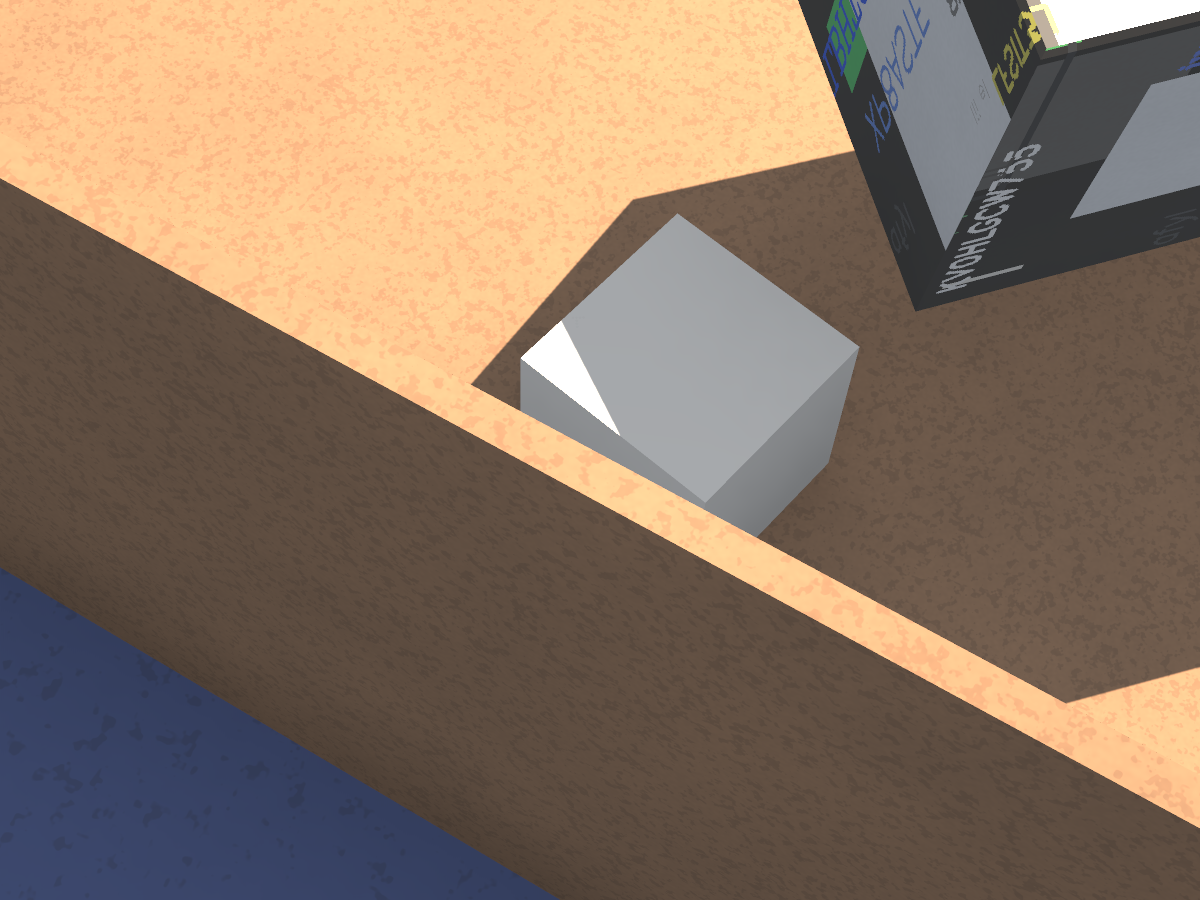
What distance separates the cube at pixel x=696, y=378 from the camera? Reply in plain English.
About 29.5 centimeters from the camera.
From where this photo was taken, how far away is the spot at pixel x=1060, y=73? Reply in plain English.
24.4 centimeters or so.
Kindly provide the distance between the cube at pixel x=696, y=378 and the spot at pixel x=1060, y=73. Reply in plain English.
Looks like 7.3 centimeters.
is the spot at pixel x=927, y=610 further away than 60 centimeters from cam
no
